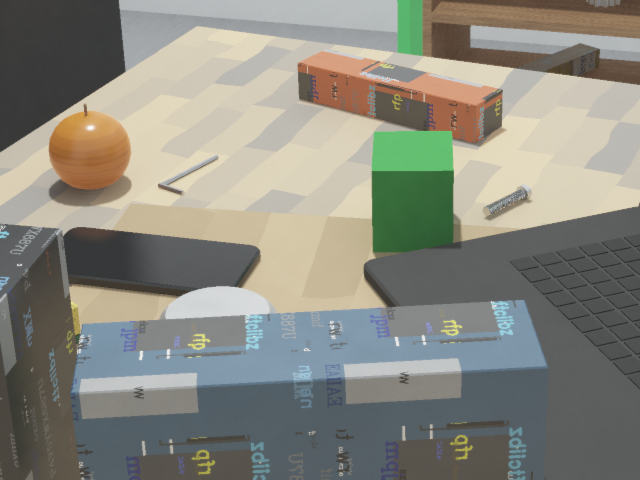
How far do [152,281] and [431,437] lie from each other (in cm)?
43.0

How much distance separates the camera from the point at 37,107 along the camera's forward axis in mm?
1589

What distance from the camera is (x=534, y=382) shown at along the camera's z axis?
72.8 cm

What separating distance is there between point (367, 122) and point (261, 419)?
702 mm

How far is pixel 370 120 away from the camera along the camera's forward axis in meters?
1.405

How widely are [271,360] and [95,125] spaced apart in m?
0.568

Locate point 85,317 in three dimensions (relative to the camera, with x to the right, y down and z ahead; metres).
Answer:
(-0.167, 0.055, 1.099)

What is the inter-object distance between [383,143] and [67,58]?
552 millimetres

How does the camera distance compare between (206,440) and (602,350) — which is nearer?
(206,440)

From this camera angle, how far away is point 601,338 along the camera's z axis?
40.37 inches

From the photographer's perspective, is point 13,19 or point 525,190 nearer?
point 525,190

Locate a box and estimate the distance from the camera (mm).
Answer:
(401,95), 1380 mm

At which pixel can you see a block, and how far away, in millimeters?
(412, 190), 1147 millimeters

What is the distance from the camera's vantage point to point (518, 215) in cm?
122.3

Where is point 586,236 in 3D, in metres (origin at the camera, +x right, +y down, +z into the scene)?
(0.201, -0.003, 1.159)

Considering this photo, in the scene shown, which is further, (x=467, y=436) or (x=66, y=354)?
(x=66, y=354)

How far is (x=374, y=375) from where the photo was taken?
72.2cm

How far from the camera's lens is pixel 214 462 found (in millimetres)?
739

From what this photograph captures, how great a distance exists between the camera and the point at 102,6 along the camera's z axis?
1.668m
